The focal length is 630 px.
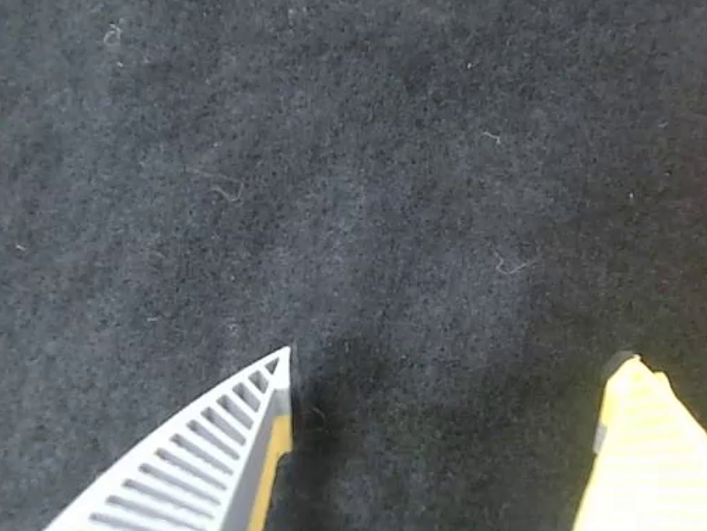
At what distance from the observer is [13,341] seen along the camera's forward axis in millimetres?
150

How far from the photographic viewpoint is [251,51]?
0.158 meters

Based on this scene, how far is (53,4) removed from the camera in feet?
0.529

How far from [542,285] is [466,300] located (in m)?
0.018

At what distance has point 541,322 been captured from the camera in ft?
0.485

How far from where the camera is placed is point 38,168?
15.6 cm

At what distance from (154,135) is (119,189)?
0.016m

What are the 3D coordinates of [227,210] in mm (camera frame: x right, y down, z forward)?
(-31, -13, 153)

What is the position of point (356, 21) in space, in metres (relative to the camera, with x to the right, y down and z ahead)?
(0.001, -0.061, 0.158)

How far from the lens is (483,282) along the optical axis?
0.490ft

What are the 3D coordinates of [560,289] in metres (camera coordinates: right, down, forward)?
(0.048, 0.006, 0.149)

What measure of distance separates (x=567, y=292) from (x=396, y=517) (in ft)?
0.213

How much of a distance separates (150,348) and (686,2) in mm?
155

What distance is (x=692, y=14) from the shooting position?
157 mm

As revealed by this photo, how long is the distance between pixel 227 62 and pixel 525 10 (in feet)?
0.246

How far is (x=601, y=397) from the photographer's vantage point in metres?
0.145

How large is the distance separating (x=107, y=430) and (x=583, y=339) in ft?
0.368

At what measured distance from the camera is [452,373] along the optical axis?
147 mm
